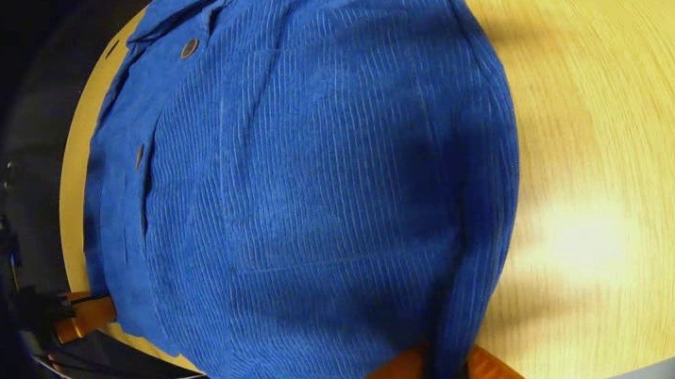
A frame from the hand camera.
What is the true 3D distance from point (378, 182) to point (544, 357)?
Around 12.4 cm.
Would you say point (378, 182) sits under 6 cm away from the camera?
No
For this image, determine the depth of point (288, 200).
Point (288, 200) sits about 14.7 cm away.
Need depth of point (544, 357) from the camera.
About 9.5 cm.
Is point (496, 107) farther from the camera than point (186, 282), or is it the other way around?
Point (186, 282) is the more distant one.
